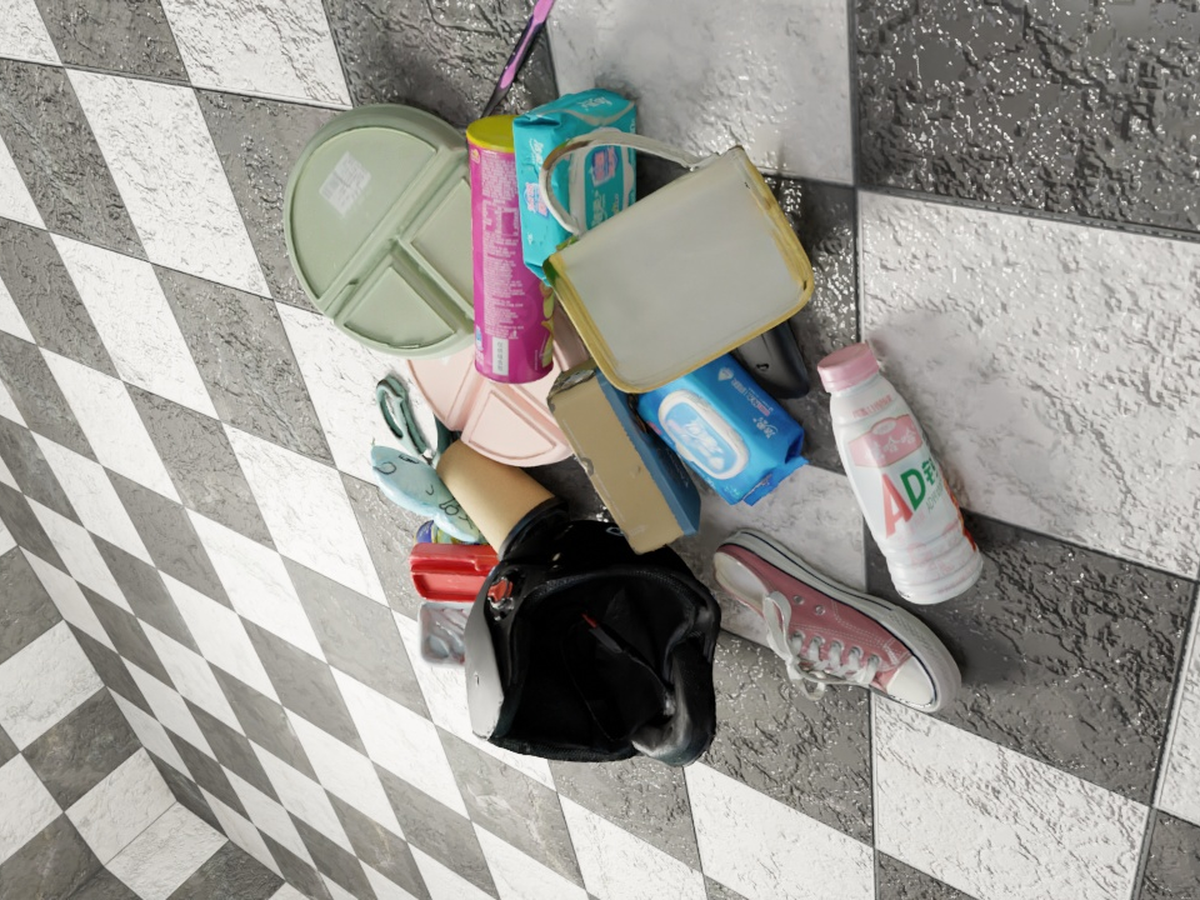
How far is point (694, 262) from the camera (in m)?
0.766
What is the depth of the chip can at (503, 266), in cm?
93.4
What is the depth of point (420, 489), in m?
1.201
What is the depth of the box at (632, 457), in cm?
99.4
